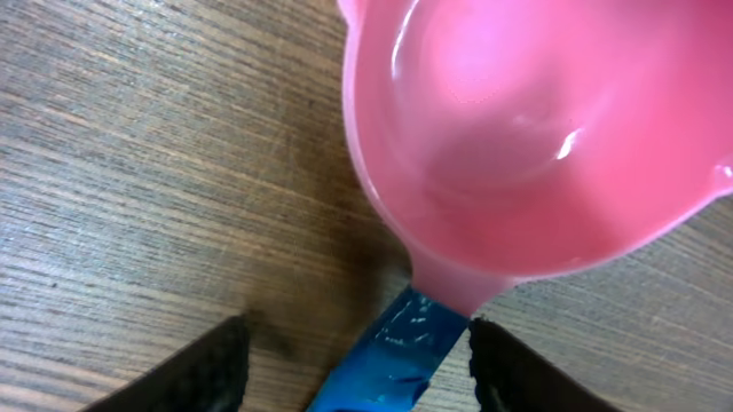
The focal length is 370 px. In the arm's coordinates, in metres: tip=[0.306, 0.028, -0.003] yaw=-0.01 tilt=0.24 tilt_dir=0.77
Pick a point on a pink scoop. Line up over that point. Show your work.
Pink scoop: pixel (538, 112)
Where the gripper would land: (363, 338)
Offset right in the picture ≈ 0.040 m
Offset up in the picture ≈ 0.057 m
Picture right, in the arm's axes = (cos(yaw), sin(yaw)) = (cos(-0.01), sin(-0.01)) = (1.000, -0.010)
Picture up, in the arm's axes = (-sin(yaw), cos(yaw)) = (0.010, 1.000)
Move = offset right × picture right + offset up × picture up = 0.040 × (1.000, -0.010) + 0.057 × (0.010, 1.000) = (0.041, 0.057) m
Goal = tip + move = (0.306, 0.028) + (0.041, 0.057) = (0.347, 0.085) m
Distance to move = √(0.041² + 0.057²) = 0.070 m
Lined up to begin with (within 0.02 m)? 0.070 ≥ 0.02, so no
